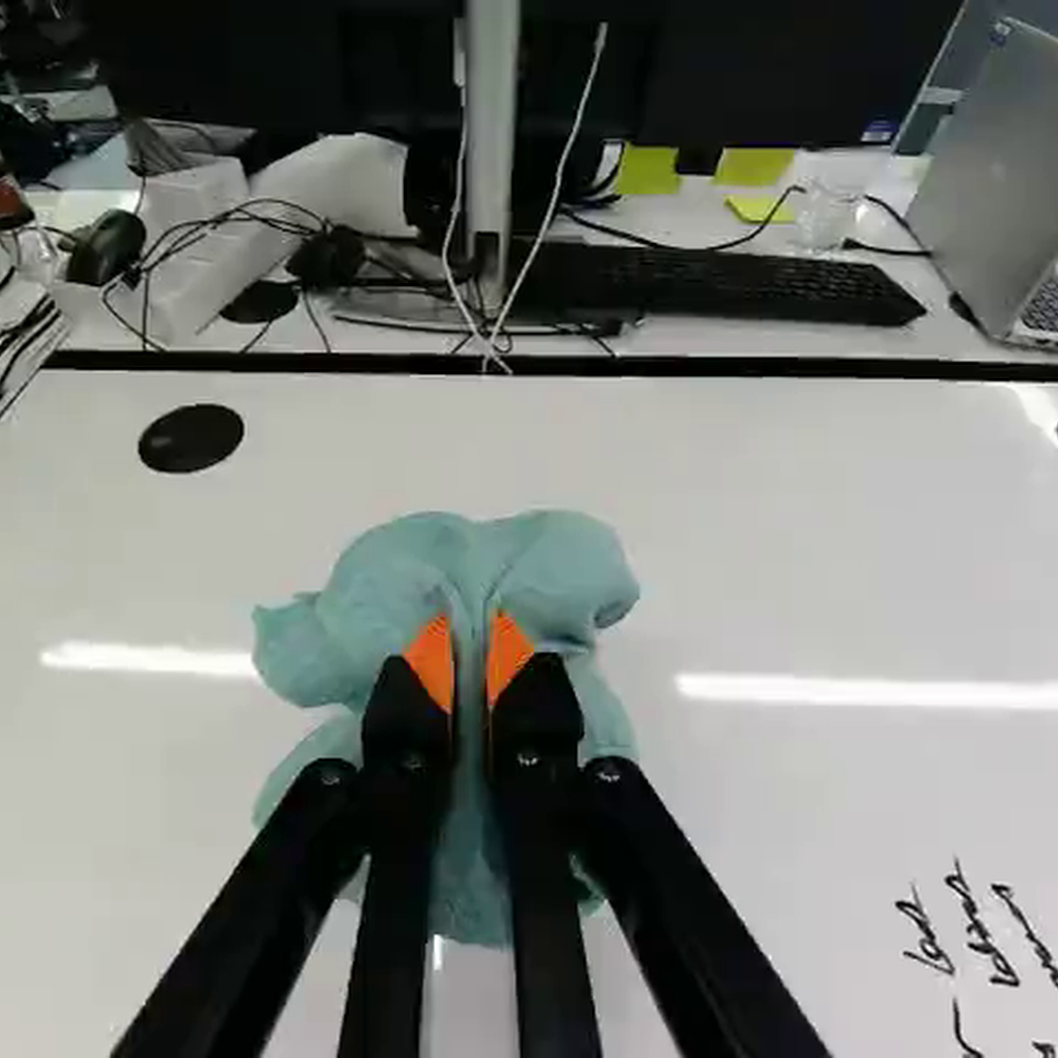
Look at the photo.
Taking depth into account, the black keyboard at column 719, row 283 and the round black disc at column 192, row 439 are 0.55 meters apart.
The physical width of the round black disc at column 192, row 439 comes out to 0.09 meters.
The laptop at column 1041, row 177 appears at a camera distance of 0.48 meters.
Relative to the camera, the black keyboard at column 719, row 283 sits at a depth of 0.56 meters.
Measured from the camera, the closer of the green towel at column 402, row 578 and the round black disc at column 192, row 439 is the green towel.
